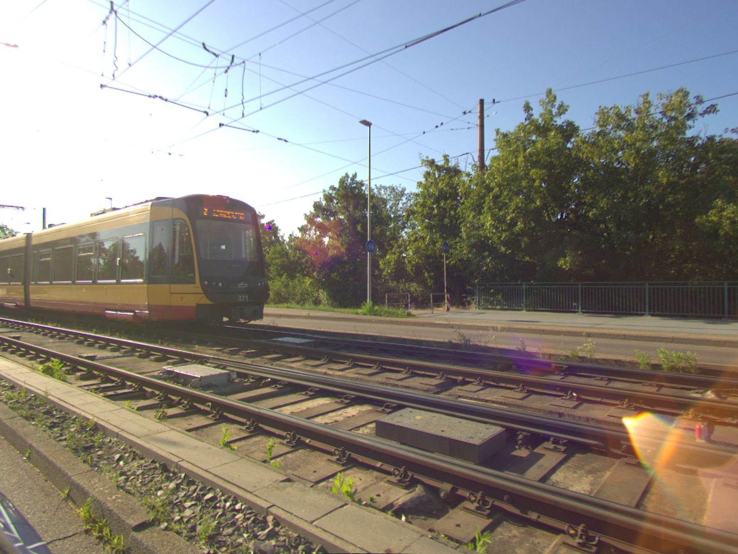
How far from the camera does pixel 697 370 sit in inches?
259

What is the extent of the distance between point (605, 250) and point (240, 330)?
1633cm

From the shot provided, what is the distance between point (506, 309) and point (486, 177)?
624 centimetres

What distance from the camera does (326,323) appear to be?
17416 millimetres

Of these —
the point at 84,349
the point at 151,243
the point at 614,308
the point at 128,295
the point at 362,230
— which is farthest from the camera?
the point at 362,230

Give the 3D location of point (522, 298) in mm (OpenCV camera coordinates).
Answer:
(7277, 1013, 21931)

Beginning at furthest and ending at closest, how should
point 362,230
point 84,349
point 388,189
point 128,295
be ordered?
point 388,189 → point 362,230 → point 128,295 → point 84,349

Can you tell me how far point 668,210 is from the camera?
63.5ft

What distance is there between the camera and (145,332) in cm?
1286

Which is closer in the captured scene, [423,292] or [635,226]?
[635,226]

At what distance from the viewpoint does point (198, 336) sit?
1109cm

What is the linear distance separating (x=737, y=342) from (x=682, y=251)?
9589 millimetres

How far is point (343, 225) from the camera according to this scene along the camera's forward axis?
106 feet

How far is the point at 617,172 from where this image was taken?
744 inches

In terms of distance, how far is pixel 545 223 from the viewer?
1914 centimetres

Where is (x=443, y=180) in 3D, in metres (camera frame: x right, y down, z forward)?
(4.29, -5.42, 26.60)

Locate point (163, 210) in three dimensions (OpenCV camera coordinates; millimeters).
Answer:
(-5096, -1598, 11300)

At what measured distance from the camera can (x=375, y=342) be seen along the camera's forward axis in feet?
34.7

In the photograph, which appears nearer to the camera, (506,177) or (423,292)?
(506,177)

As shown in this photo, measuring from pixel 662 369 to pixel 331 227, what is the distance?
25979 mm

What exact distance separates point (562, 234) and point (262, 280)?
44.9 feet

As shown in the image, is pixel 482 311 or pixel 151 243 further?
pixel 482 311

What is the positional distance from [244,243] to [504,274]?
45.6ft
